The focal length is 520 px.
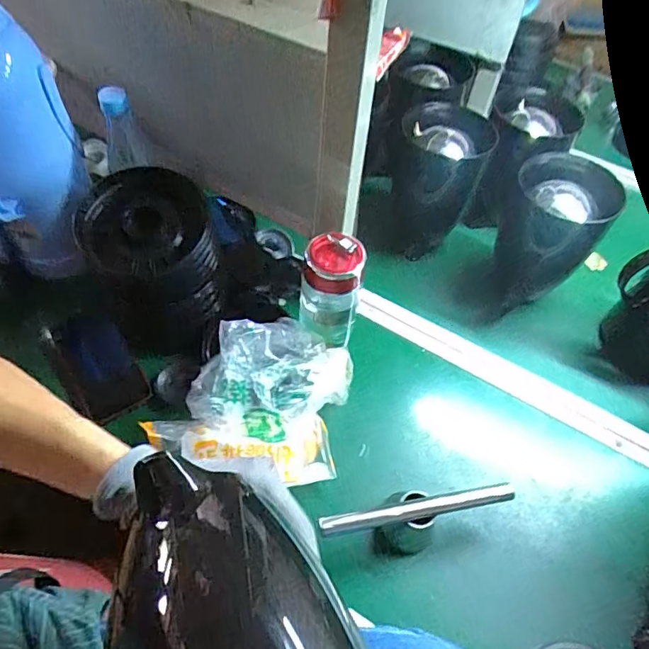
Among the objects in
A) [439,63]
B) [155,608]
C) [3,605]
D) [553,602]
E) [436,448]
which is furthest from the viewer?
[439,63]

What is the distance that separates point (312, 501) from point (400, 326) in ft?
0.905

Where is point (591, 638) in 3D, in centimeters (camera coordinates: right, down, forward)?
(26.7, 31.5, 51.6)

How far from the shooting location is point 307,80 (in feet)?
2.024

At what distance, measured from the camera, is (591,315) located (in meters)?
0.782

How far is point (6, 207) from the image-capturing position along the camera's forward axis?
582mm

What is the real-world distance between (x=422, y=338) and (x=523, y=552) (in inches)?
11.51

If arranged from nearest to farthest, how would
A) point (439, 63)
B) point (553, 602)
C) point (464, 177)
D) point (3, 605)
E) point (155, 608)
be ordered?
point (155, 608) → point (3, 605) → point (553, 602) → point (464, 177) → point (439, 63)

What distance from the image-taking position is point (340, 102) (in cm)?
54.4

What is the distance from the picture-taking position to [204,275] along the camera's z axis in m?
0.608

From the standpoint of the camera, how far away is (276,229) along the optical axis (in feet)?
2.545

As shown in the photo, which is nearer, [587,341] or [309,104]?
[309,104]

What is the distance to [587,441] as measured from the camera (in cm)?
65.5

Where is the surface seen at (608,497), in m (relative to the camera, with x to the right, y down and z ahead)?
(0.330, 0.201, 0.599)

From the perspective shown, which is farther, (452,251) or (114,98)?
(452,251)

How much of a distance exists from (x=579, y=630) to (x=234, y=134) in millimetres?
718

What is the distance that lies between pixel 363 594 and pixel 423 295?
0.446 metres

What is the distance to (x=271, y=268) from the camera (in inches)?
31.03

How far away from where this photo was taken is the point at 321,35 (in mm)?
494

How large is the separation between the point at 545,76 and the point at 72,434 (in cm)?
116.6

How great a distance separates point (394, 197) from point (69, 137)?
1.512 ft

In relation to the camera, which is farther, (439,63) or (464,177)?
(439,63)

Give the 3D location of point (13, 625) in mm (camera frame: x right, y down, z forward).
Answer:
(-241, 233, 398)
